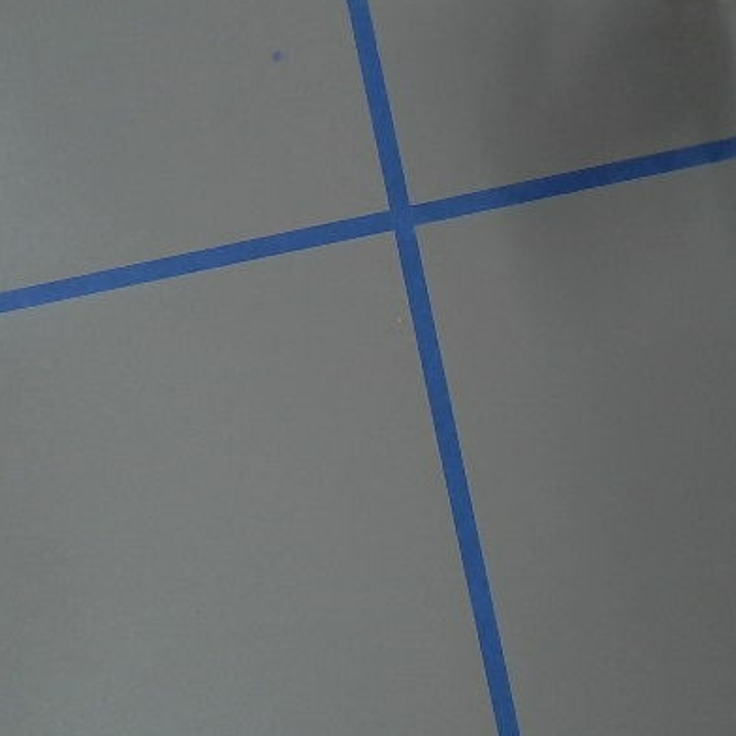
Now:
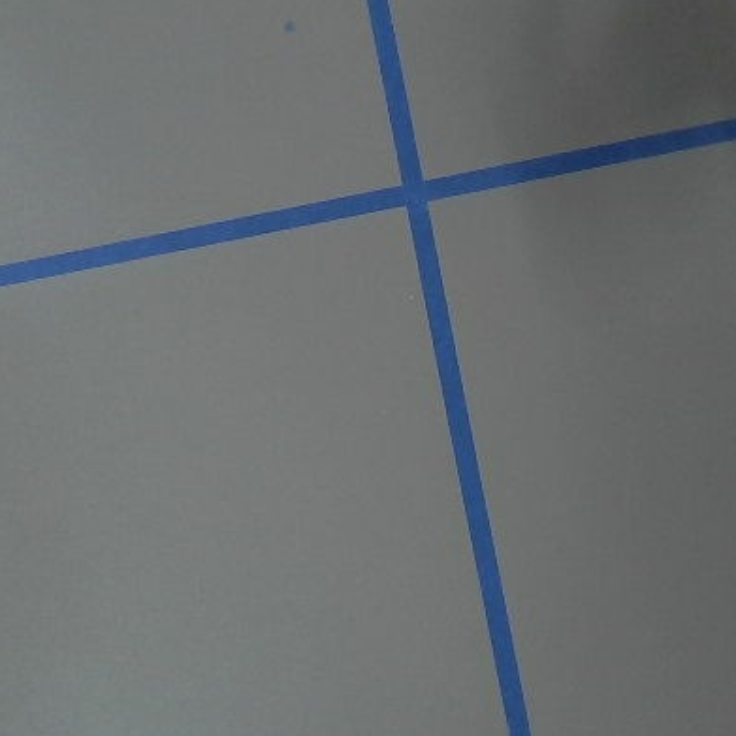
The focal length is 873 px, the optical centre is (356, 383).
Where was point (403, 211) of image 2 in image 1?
[391, 236]
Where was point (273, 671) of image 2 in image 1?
[269, 689]
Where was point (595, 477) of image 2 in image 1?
[583, 494]
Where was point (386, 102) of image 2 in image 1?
[373, 129]
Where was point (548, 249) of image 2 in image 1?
[533, 271]
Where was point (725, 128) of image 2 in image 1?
[706, 151]
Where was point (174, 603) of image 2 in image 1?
[170, 623]
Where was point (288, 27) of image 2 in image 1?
[276, 56]
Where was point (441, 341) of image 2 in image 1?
[429, 363]
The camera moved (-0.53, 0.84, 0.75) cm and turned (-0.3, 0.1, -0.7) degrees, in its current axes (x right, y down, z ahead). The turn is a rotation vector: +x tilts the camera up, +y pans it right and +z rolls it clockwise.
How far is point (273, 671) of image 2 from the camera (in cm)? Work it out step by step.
Match in image 1: (269, 689)
Lens distortion: small
Corrected for the turn = (269, 689) rotated by (0.3, -0.1, 0.7) degrees = (264, 683)
Shift in y = 683 - 671 = 12 px
Pixels from centre = 683 - 383 = 300 px
Depth = (focal length * move down - pixels from centre * move ahead) / shift = (873 * 0.84 - 300 * 0.75) / 12 = (733.32 - 225) / 12 = 508.32 / 12 = 42.4 cm
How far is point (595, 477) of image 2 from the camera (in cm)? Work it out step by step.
Match in image 1: (583, 494)
Lens distortion: small
Corrected for the turn = (583, 494) rotated by (0.3, -0.1, 0.7) degrees = (580, 492)
Shift in x = 580 - 595 = -15 px
Pixels from centre = 580 - 356 = 224 px
Depth = (focal length * move right - pixels from centre * move ahead) / shift = (873 * (-0.53) - 224 * 0.75) / (-15) = (-462.69 - 168) / (-15) = -630.69 / (-15) = 42.0 cm
